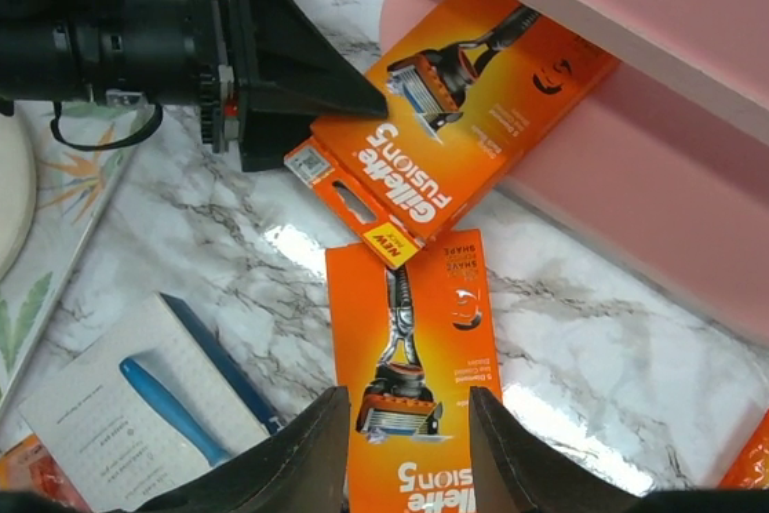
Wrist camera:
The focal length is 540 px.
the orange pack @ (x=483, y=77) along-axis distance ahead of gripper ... 236 mm
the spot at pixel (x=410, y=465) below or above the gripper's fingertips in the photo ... below
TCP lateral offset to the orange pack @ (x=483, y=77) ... 39 mm to the right
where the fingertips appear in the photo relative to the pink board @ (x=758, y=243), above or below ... below
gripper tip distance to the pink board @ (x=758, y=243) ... 283 mm
